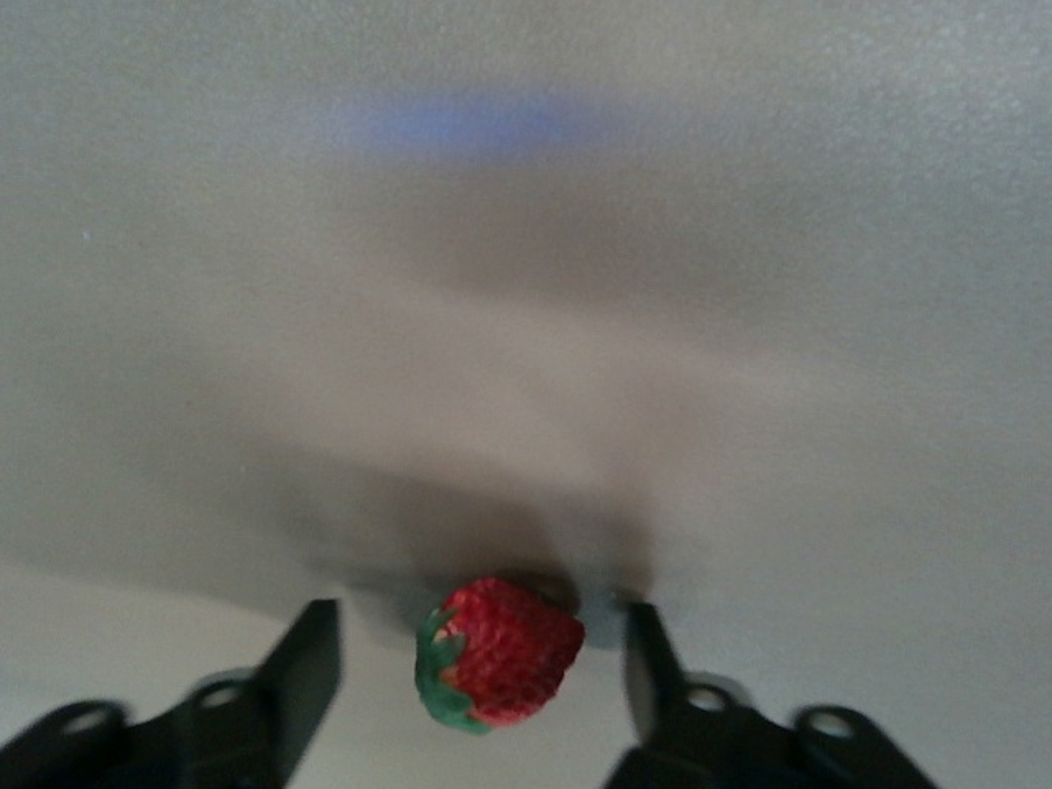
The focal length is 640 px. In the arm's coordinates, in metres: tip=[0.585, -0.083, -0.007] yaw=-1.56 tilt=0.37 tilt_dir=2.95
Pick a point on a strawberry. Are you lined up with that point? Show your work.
Strawberry: at (498, 648)
Spot straight below the gripper: (488, 628)
Error right in the image ≈ 0.006 m
Error up in the image ≈ 0.020 m, after correcting for the viewing angle (in raw pixels, the point is below the landing spot)
Image right, in the arm's axes = (cos(yaw), sin(yaw)) = (cos(-1.56), sin(-1.56)) = (0.011, -1.000)
Image up, in the arm's axes = (-sin(yaw), cos(yaw)) = (1.000, 0.011)
Move = error right × image right + error up × image up = 0.006 × (0.011, -1.000) + 0.020 × (1.000, 0.011) = (0.020, -0.006) m
New position = tip + move = (0.585, -0.083) + (0.020, -0.006) = (0.605, -0.089) m
Distance to move = √(0.020² + (-0.006)²) = 0.021 m
Lined up (within 0.02 m)? 0.021 ≥ 0.02, so no
